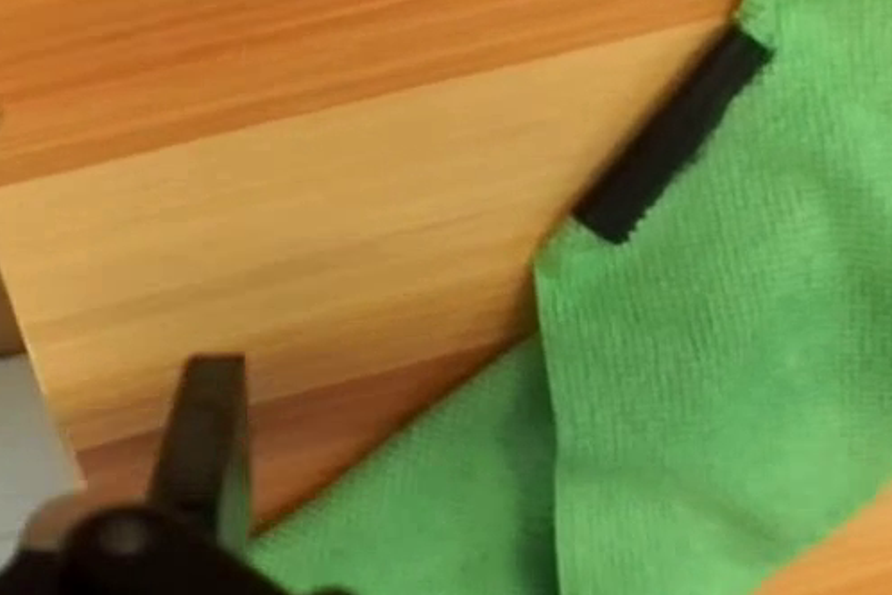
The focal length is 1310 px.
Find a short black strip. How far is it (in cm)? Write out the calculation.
Position in the image: (686, 119)
Edge pixels: (593, 232), (751, 39)
Apparent span = √((751 − 593)² + (232 − 39)²) = 249 px
Actual span ≈ 4.8 cm
Distance from the camera = focal length × actual span ÷ apparent span = 1310 × 4.8 ÷ 249 = 25.3 cm
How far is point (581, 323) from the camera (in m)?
0.272
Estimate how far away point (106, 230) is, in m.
0.260
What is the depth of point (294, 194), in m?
0.264
